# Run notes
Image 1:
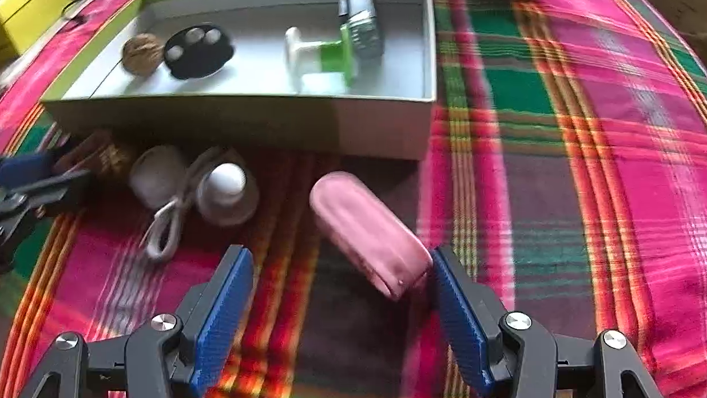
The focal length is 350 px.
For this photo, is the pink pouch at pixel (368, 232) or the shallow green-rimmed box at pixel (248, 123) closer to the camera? The pink pouch is nearer the lens.
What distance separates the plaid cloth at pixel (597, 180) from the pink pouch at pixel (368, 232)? roughly 11.6cm
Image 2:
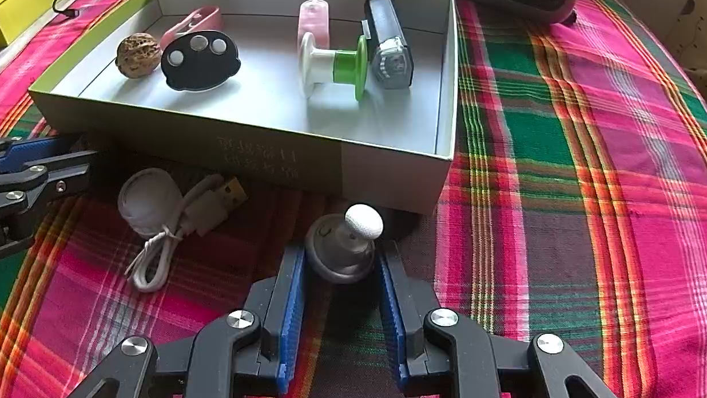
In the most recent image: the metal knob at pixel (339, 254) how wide It's about 2.4cm across.
